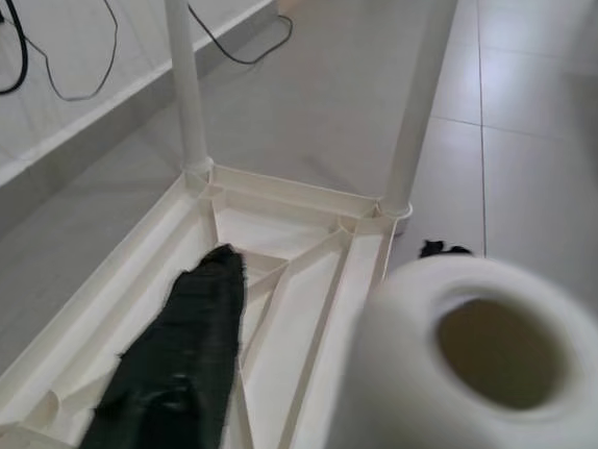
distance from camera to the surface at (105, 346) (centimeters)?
48.6 cm

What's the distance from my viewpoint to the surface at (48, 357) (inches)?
18.4 in

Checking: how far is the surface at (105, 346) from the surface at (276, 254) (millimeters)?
243 mm

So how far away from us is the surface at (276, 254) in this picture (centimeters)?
60.4 cm

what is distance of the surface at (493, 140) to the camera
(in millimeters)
889 mm

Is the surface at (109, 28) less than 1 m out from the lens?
yes

